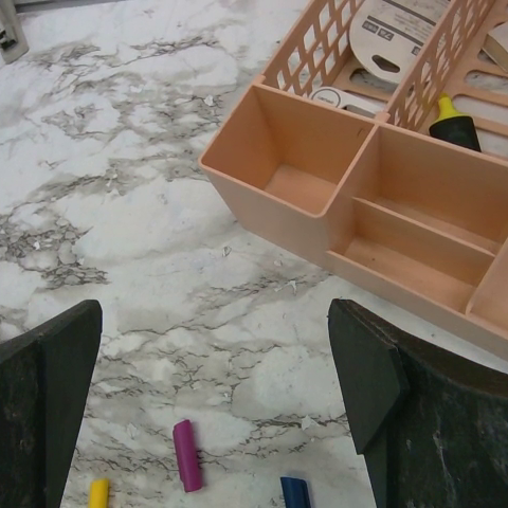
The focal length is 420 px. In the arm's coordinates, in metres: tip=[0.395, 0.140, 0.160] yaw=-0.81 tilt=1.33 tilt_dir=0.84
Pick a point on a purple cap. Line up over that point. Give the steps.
Purple cap: at (183, 433)
Spot straight below the gripper: (288, 370)
Gap right in the picture ≈ -0.069 m
Gap up in the picture ≈ -0.036 m
Picture right, in the arm's axes = (cos(yaw), sin(yaw)) = (cos(-0.81), sin(-0.81)) = (0.689, -0.724)
Picture up, in the arm's axes = (-sin(yaw), cos(yaw)) = (0.724, 0.689)
Move = gap right × picture right + gap up × picture up = -0.069 × (0.689, -0.724) + (-0.036) × (0.724, 0.689) = (-0.074, 0.025) m
New position = tip + move = (0.395, 0.140) + (-0.074, 0.025) = (0.321, 0.165) m
Distance to move = √((-0.074)² + 0.025²) = 0.078 m
Lined up already (within 0.02 m)? 0.078 ≥ 0.02, so no
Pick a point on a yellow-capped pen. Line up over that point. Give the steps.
Yellow-capped pen: at (101, 484)
Spot straight below the gripper: (288, 370)
Gap right in the picture ≈ -0.129 m
Gap up in the picture ≈ -0.066 m
Picture right, in the arm's axes = (cos(yaw), sin(yaw)) = (cos(-0.81), sin(-0.81)) = (0.689, -0.724)
Picture up, in the arm's axes = (-sin(yaw), cos(yaw)) = (0.724, 0.689)
Move = gap right × picture right + gap up × picture up = -0.129 × (0.689, -0.724) + (-0.066) × (0.724, 0.689) = (-0.137, 0.048) m
New position = tip + move = (0.395, 0.140) + (-0.137, 0.048) = (0.258, 0.188) m
Distance to move = √((-0.137)² + 0.048²) = 0.145 m
Lined up already (within 0.02 m)? 0.145 ≥ 0.02, so no
